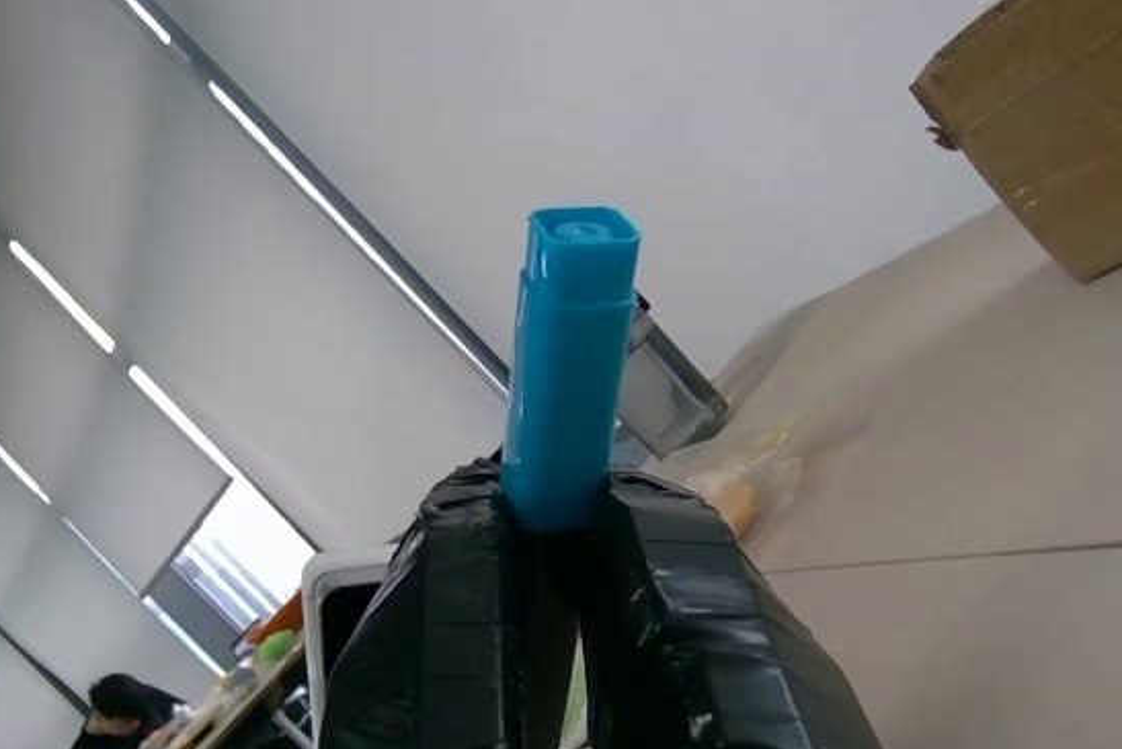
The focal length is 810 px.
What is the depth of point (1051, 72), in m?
0.36
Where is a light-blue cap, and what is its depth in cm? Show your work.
Location: (569, 356)
Endpoints: (555, 530), (585, 207)
Size in the image = √((585 - 555)² + (530 - 207)²) = 324 px
Real size ≈ 3.2 cm
Distance from the camera = focal length · real size / size in the image = 810 · 3.2 / 324 = 8.0 cm
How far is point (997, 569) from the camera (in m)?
0.28
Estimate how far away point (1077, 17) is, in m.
0.34
